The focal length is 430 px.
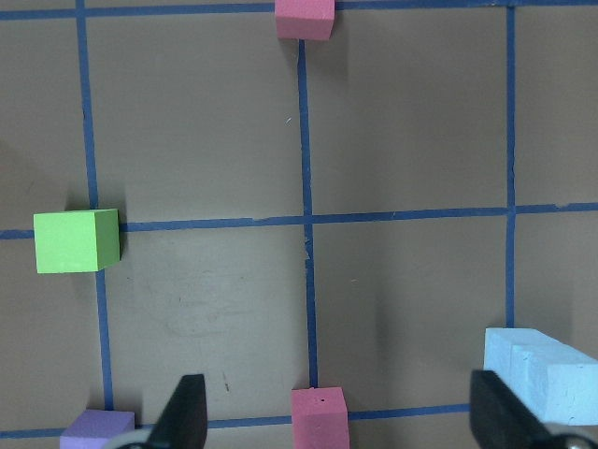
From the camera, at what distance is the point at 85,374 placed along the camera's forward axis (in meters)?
0.51

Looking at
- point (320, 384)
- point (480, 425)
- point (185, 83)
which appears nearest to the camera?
point (480, 425)

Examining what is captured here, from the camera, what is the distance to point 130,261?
1.642 feet

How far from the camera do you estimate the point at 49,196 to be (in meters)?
0.49

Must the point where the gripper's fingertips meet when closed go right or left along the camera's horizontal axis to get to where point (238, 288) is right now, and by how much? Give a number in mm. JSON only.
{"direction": "left", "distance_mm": 86}

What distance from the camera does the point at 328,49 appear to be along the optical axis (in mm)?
492

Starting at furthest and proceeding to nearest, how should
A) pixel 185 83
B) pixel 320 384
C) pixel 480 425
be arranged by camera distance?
1. pixel 320 384
2. pixel 185 83
3. pixel 480 425

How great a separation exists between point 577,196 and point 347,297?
0.30 m

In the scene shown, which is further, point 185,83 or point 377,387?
point 377,387

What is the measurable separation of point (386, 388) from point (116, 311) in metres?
0.33

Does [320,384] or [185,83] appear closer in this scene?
[185,83]

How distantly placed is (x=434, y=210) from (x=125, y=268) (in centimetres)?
36.7

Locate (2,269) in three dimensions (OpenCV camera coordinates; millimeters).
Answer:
(-343, 50, 495)

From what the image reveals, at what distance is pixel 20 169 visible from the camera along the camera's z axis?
1.600 ft

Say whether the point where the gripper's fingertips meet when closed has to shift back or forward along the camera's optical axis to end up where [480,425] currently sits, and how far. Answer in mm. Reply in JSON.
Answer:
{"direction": "back", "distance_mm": 24}

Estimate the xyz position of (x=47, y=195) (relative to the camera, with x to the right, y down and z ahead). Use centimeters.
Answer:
(-28.9, -3.4, 49.1)

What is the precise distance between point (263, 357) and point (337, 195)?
212 mm

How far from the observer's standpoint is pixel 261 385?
51.8 cm

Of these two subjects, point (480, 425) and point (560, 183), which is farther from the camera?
point (560, 183)

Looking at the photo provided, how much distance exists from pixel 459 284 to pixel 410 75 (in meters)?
0.25

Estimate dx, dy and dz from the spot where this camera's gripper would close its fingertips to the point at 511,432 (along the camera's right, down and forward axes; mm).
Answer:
(44, -2, -45)

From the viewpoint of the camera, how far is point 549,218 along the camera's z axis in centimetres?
51.7

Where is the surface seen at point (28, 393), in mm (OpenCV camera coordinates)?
(-321, 196, 507)

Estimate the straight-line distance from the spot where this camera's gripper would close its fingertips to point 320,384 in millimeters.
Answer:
384

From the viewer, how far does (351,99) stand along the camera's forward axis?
498 mm

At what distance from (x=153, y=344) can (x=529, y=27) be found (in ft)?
1.88

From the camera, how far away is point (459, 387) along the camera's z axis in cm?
52.8
